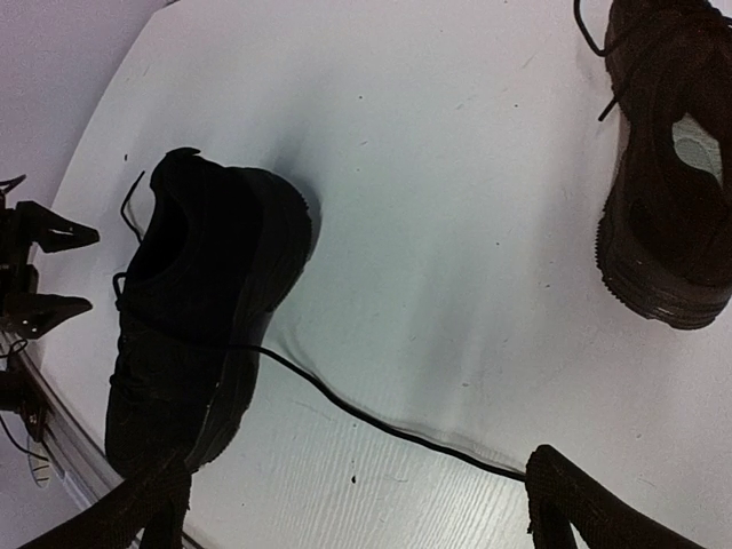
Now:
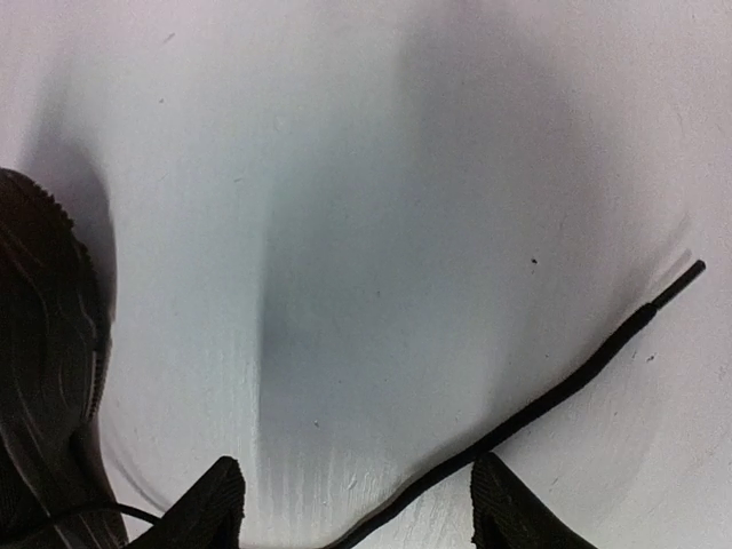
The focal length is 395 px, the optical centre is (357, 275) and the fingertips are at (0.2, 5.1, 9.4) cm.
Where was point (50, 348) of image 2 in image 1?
[282, 259]
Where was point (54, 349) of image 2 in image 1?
[282, 260]
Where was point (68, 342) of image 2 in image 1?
[289, 259]
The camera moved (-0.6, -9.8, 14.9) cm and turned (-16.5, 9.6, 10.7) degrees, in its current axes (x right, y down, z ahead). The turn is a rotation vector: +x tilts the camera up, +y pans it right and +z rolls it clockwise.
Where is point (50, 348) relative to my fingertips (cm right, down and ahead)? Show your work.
Same point in image 1: (282, 259)
Lens distortion: too large to triangulate
Depth by eye ~ 10.0 cm
Right of the camera ~ -9.9 cm
Down from the camera ~ 2.4 cm
From the fingertips = (right, down, depth) - fingertips = (-9.9, 2.4, 10.0) - (0.2, 5.1, 9.4) = (-10.1, -2.7, 0.6) cm
Between the fingers? no
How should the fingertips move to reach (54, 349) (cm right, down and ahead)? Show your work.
Same point in image 1: (282, 260)
Lens distortion: too large to triangulate
Depth by eye ~ 10.1 cm
Right of the camera ~ -9.9 cm
Down from the camera ~ 2.4 cm
From the fingertips = (right, down, depth) - fingertips = (-9.9, 2.4, 10.1) - (0.2, 5.1, 9.4) = (-10.1, -2.7, 0.7) cm
Between the fingers? no
